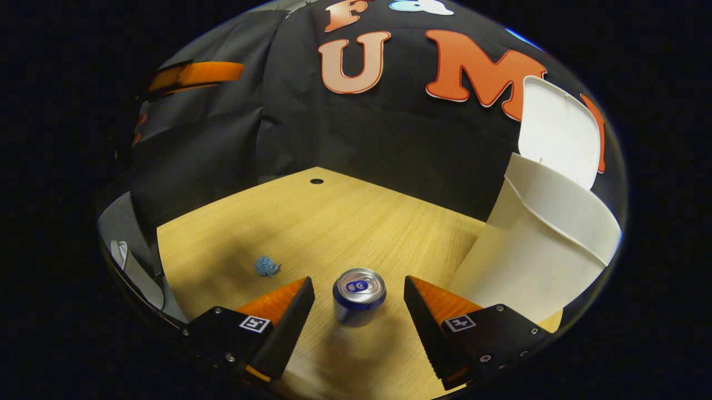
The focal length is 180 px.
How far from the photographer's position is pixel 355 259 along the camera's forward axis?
318 mm

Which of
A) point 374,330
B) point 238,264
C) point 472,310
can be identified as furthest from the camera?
point 238,264

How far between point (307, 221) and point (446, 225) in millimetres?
368

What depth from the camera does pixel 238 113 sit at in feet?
1.688

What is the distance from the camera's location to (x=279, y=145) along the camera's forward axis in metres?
0.644

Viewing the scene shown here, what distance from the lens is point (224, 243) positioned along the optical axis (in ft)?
0.973

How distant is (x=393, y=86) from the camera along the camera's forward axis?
1.287 ft

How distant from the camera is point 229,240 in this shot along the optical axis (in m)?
0.307

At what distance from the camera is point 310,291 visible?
5.33 inches

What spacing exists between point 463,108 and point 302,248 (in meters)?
0.533

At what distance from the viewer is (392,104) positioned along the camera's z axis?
43.3cm

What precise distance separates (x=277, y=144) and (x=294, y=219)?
0.438 m

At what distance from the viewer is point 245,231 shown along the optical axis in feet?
1.119

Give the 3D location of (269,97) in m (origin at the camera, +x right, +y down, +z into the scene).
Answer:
(-0.360, -0.504, 0.533)

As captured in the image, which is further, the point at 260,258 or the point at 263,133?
the point at 263,133

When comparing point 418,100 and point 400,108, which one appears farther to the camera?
point 400,108

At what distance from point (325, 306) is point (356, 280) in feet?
0.367

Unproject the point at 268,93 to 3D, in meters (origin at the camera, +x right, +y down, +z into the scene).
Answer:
(-0.364, -0.527, 0.522)

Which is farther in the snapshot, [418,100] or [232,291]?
[418,100]

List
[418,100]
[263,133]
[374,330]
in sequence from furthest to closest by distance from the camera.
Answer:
1. [263,133]
2. [418,100]
3. [374,330]

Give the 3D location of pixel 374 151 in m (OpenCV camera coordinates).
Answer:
(0.056, -0.206, 0.572)

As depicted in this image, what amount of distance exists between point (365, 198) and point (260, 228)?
1.027 feet

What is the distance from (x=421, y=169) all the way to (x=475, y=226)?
10.43 inches
